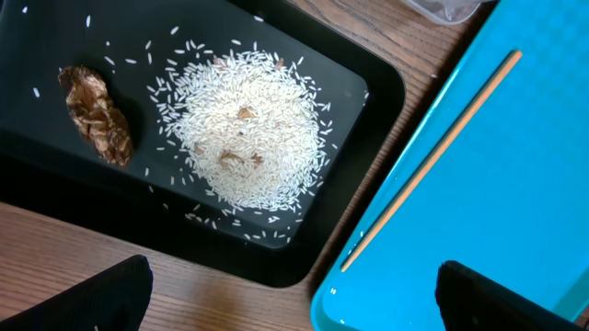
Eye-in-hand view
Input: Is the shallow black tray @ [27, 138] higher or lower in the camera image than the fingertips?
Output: higher
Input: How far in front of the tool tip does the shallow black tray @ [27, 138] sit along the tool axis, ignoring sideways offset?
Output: 0.13 metres
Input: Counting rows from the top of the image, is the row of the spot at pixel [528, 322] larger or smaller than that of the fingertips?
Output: larger
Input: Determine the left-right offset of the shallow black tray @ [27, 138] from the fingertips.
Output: 0.19 metres left
